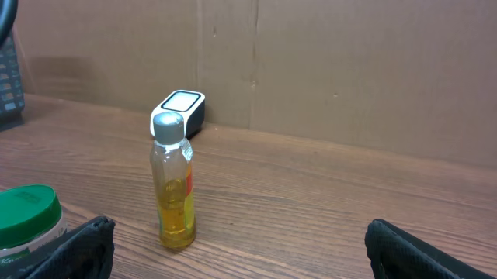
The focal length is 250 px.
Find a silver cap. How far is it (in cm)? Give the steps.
Location: (168, 128)
Endpoints: (167, 111), (170, 143)
Apparent span = √((170 - 167)² + (143 - 111)²) = 32 px
Real span ≈ 3.3 cm
Distance = focal length × real span / apparent span = 250 × 3.3 / 32 = 25.8 cm
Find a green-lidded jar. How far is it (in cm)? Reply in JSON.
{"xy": [28, 213], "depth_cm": 23.3}
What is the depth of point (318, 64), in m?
0.556
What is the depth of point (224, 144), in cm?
57.2
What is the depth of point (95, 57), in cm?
71.7
